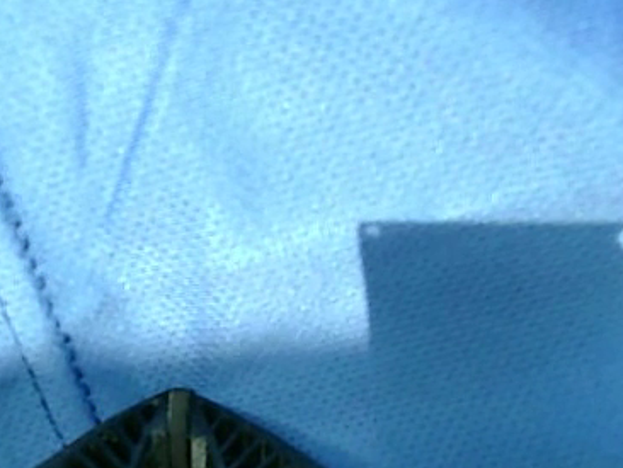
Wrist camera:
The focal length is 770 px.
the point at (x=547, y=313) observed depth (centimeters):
13
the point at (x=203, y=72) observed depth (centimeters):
12
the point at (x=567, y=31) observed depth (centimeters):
12
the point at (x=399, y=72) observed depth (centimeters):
12
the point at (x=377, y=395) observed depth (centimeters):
13
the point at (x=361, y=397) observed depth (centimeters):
13
